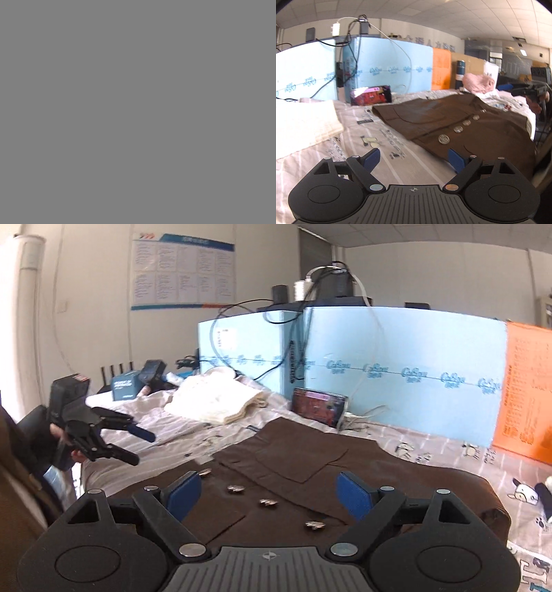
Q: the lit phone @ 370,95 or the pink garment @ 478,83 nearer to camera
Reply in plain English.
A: The nearer one is the lit phone.
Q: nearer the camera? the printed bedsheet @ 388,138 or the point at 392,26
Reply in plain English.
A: It looks like the printed bedsheet @ 388,138 is nearer.
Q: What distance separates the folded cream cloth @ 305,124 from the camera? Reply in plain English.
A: It's about 244 millimetres away.
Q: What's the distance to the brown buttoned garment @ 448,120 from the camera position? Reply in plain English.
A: Around 343 millimetres.
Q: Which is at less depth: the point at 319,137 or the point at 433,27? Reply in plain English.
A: The point at 319,137 is the nearer one.
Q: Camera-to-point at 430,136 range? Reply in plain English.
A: Roughly 271 millimetres.
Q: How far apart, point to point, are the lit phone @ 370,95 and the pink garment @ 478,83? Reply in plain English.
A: 619 millimetres
